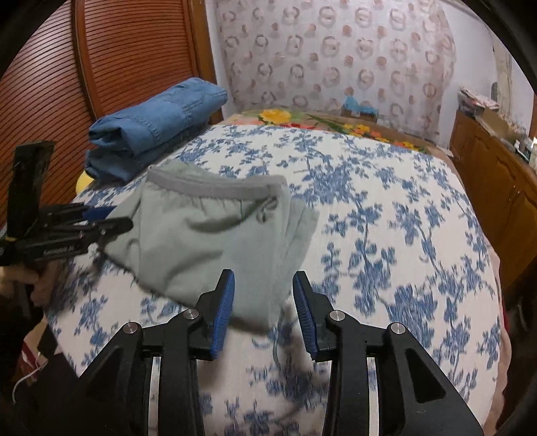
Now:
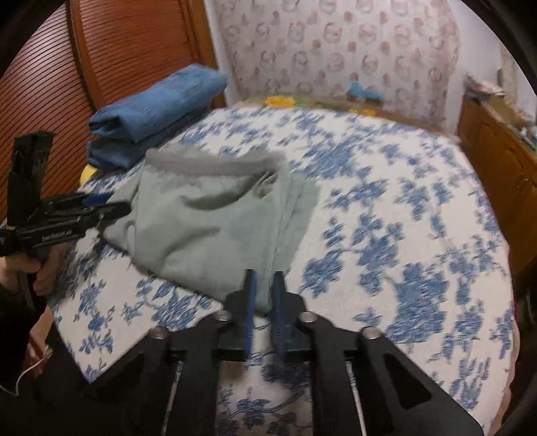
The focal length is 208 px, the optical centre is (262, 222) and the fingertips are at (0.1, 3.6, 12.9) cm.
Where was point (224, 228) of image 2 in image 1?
[227, 251]
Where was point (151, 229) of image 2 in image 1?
[155, 250]
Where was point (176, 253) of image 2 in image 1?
[180, 275]
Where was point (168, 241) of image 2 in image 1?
[172, 263]
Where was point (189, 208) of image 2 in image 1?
[192, 231]
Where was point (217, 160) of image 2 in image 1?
[219, 182]
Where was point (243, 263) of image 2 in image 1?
[245, 286]
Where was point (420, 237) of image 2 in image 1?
[411, 260]
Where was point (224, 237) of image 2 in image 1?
[228, 261]
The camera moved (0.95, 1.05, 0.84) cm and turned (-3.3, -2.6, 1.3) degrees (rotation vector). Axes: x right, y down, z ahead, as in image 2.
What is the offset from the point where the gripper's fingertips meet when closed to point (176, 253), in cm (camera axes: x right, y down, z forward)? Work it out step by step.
Match in image 1: (180, 275)
Lens distortion: small
With the camera's turn undone = (180, 275) rotated by (3.3, 2.6, -1.3) degrees = (193, 263)
Disparity in x = 193 - 176 = 17 px
Pixels from centre = 193 - 262 = -69 px
Depth = (focal length * move right - pixels from centre * move ahead) / disparity = (208 * 0.95 - (-69) * 0.84) / 17 = (197.6 - (-57.96)) / 17 = 255.56 / 17 = 15.0 cm
Right of the camera: about -6.7 cm
Down from the camera: about 2.4 cm
From the fingertips = (right, down, depth) - fingertips = (-6.7, 2.4, 15.0) - (0.1, 3.6, 12.9) = (-6.8, -1.2, 2.1) cm
Between the fingers? no
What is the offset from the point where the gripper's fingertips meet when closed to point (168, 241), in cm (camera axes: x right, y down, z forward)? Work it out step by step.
Match in image 1: (172, 263)
Lens distortion: small
With the camera's turn undone = (172, 263) rotated by (3.3, 2.6, -1.3) degrees = (185, 252)
Disparity in x = 185 - 168 = 17 px
Pixels from centre = 185 - 262 = -77 px
Depth = (focal length * move right - pixels from centre * move ahead) / disparity = (208 * 0.95 - (-77) * 0.84) / 17 = (197.6 - (-64.68)) / 17 = 262.28 / 17 = 15.4 cm
Right of the camera: about -7.6 cm
Down from the camera: about 1.6 cm
From the fingertips = (right, down, depth) - fingertips = (-7.6, 1.6, 15.4) - (0.1, 3.6, 12.9) = (-7.7, -2.0, 2.5) cm
Between the fingers? no
